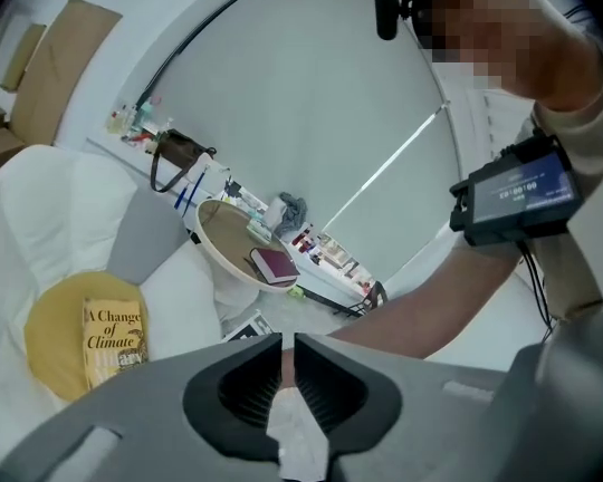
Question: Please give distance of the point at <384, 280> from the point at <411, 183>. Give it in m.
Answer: 1.54

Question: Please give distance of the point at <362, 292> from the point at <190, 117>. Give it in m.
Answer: 2.50

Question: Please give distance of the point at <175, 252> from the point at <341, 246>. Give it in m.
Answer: 1.55

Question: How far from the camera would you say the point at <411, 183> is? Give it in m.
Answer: 1.62

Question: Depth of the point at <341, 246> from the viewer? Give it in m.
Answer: 1.80

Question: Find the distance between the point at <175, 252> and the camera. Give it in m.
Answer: 0.53

